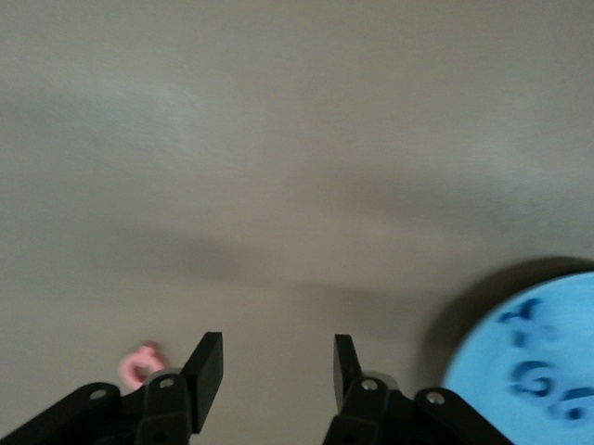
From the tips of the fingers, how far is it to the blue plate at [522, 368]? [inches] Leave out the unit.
7.8
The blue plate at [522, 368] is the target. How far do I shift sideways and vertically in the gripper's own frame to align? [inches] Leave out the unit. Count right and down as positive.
6.7, 1.9
